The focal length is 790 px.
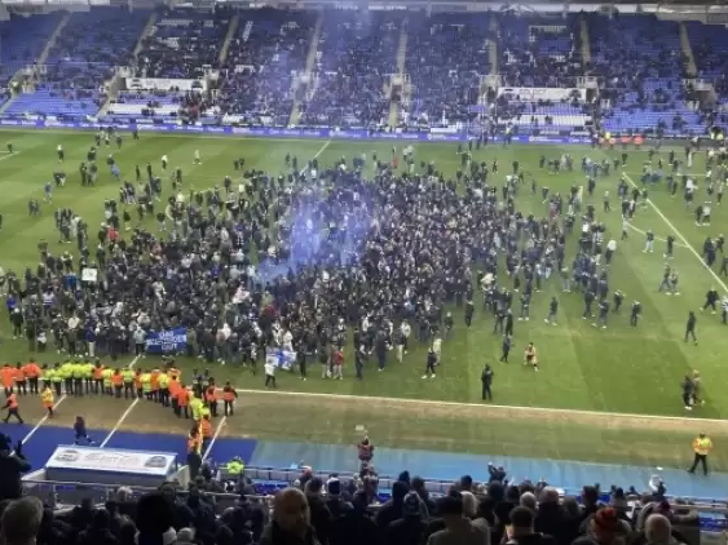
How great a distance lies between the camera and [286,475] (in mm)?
16397

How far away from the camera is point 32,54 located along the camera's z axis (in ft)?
239

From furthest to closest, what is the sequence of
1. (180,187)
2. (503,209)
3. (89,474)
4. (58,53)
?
(58,53)
(180,187)
(503,209)
(89,474)

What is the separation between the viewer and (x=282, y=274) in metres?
28.5

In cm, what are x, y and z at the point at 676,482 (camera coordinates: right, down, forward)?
(705, 474, 1767)

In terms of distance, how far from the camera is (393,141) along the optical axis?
56.2 meters

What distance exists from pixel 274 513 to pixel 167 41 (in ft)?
243

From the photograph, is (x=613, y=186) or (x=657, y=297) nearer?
(x=657, y=297)

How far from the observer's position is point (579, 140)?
186 feet

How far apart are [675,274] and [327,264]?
12790 mm

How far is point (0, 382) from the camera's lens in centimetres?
2215

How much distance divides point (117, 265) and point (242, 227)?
6398 millimetres

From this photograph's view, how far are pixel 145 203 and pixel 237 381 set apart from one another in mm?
16890

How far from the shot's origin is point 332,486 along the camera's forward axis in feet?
29.9

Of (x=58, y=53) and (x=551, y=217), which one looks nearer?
(x=551, y=217)

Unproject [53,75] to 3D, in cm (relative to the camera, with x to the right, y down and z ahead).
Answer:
(-2760, -1754, 6999)

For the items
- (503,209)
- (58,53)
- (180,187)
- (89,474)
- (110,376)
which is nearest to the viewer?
(89,474)

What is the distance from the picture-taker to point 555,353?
79.7ft

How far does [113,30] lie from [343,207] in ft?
167

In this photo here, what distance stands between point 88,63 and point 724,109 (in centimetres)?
5383

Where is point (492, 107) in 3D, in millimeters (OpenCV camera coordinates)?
(10257, -13208, 62896)

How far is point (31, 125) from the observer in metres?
61.5
